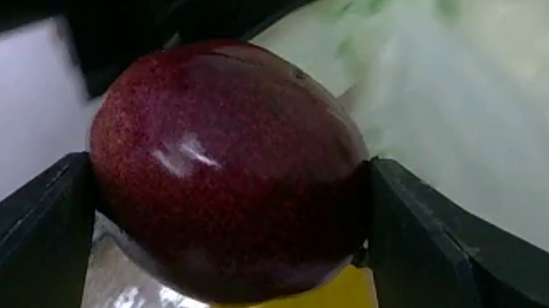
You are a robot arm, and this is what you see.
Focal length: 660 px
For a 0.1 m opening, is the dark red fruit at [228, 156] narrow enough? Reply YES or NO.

YES

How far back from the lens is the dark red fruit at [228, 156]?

12.5 cm

